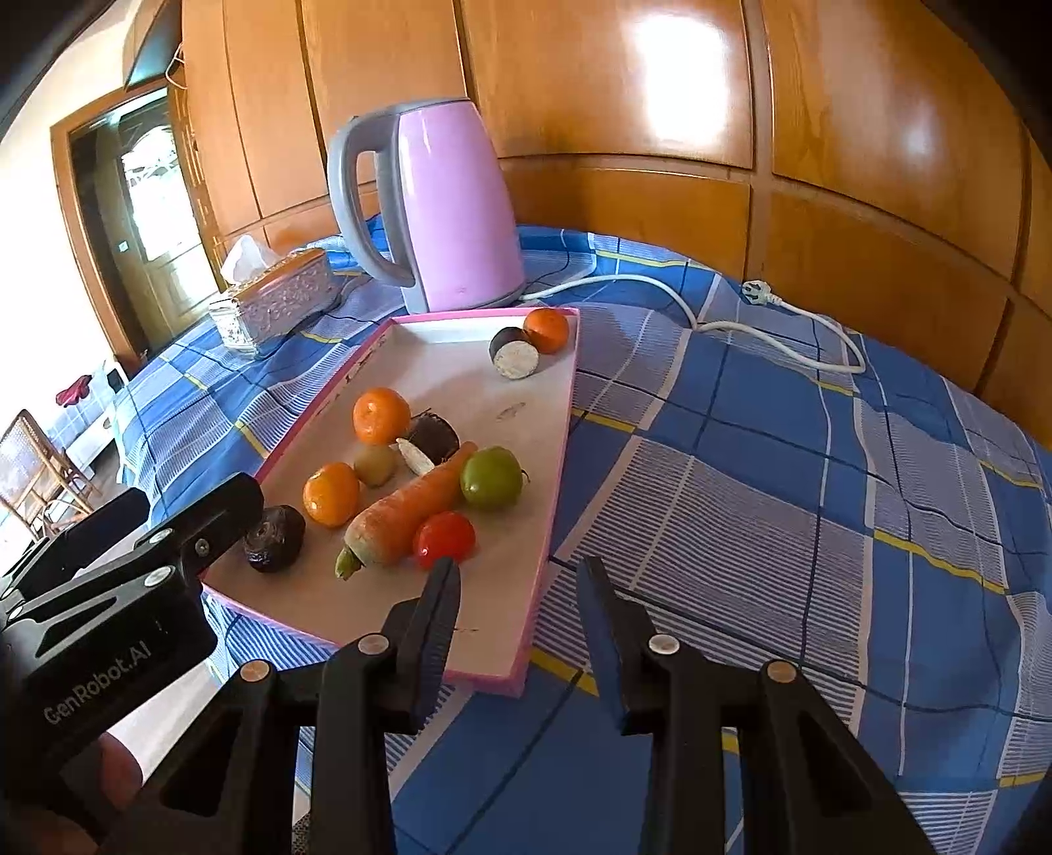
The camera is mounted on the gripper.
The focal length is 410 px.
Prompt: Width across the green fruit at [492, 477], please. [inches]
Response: ~1.3 inches

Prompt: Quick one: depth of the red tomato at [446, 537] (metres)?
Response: ~0.185 metres

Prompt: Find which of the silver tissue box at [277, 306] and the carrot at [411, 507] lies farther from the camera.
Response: the silver tissue box

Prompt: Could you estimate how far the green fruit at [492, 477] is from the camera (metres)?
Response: ~0.202 metres

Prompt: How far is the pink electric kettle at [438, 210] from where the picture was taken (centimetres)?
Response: ~32.4 centimetres

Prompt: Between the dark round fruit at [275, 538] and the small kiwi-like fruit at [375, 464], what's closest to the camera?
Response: the dark round fruit

